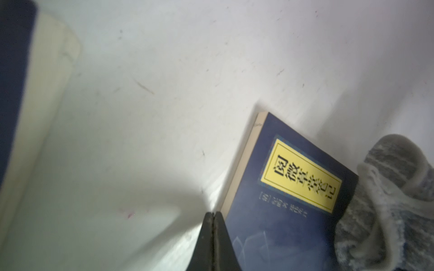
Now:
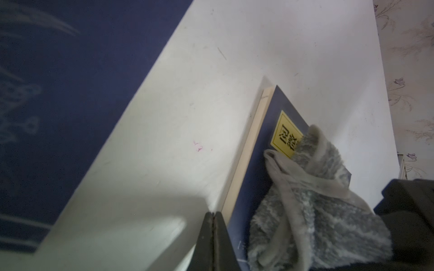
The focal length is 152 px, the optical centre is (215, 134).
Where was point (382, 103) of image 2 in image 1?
out of view
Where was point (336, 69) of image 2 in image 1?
[354, 43]
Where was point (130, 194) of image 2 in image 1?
out of view
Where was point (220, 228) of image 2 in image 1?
on the gripper
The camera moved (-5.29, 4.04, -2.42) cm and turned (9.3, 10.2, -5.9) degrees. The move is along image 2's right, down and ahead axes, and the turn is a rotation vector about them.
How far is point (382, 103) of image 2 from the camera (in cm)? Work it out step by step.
Match in image 1: out of view, so can't triangulate
Depth ≈ 36.8 cm
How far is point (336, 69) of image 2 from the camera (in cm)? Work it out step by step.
Match in image 1: (354, 43)
Lens distortion: small, but non-square pixels can throw off triangulation
Depth ≈ 21.7 cm
